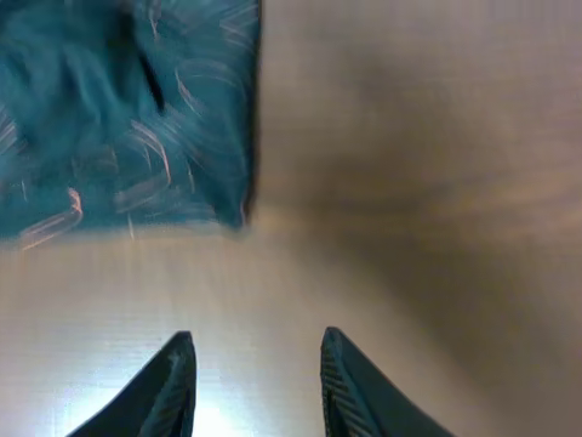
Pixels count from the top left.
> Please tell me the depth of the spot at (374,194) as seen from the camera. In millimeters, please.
253 millimeters
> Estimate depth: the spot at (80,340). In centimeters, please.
21.9 centimeters
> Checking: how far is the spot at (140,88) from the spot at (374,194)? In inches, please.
6.5 inches
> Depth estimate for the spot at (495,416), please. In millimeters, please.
235 millimeters
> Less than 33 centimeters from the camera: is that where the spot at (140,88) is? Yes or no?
Yes
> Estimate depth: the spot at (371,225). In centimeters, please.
24.9 centimeters
